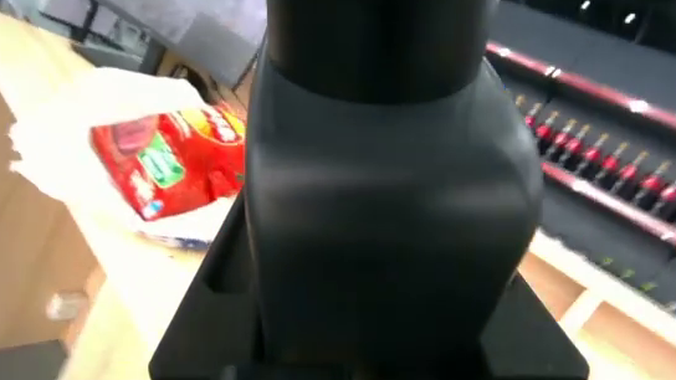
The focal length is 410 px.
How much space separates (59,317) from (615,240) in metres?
2.04

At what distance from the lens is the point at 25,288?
1.03 metres

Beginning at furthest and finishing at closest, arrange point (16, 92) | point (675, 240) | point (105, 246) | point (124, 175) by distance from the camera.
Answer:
1. point (675, 240)
2. point (16, 92)
3. point (124, 175)
4. point (105, 246)

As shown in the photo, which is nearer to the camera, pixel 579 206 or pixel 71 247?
pixel 71 247

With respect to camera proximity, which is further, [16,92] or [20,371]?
[20,371]

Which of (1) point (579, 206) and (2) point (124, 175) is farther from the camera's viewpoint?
(1) point (579, 206)

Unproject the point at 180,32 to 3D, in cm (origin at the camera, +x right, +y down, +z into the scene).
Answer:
(-31.5, -31.6, 79.4)

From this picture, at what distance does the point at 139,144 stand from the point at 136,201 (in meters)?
0.06

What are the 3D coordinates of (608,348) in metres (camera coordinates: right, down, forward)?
(0.329, 0.193, 0.512)

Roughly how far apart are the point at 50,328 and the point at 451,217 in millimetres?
1442

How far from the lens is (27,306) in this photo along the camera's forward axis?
41.61 inches

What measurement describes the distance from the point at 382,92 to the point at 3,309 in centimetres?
135.2

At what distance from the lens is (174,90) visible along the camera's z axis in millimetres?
501

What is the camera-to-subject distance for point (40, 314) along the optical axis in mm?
1096

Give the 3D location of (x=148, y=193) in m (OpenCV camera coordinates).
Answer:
(-0.179, 0.003, 0.374)

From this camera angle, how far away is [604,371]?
1.684 feet

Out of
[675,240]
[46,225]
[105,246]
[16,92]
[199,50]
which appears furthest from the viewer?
[675,240]

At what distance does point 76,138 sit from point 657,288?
1.84m

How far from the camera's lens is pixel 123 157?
0.39 meters

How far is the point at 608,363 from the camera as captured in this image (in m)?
0.51

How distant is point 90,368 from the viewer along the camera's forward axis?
0.33 m

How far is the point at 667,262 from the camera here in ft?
5.36

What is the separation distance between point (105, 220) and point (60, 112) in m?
0.15
